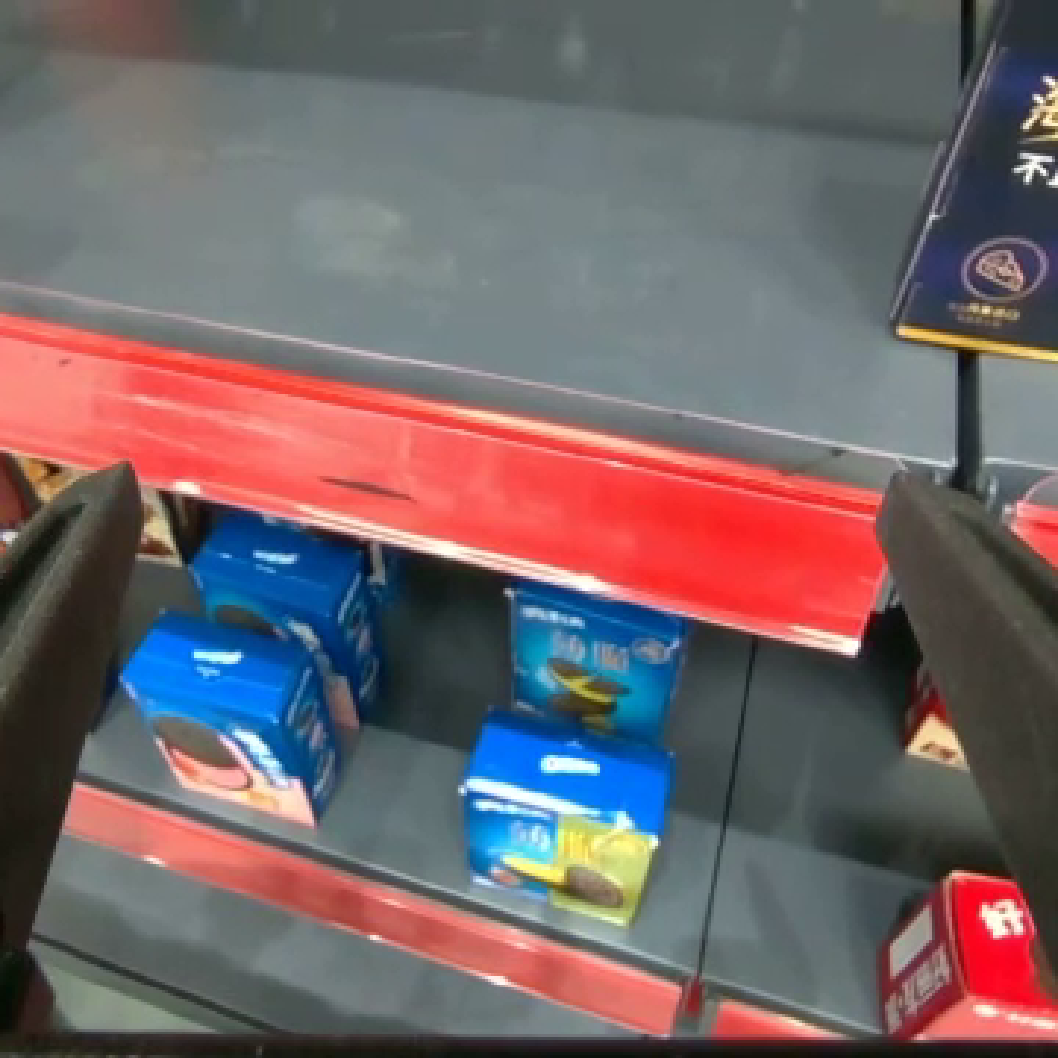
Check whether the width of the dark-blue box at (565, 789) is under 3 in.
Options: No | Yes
No
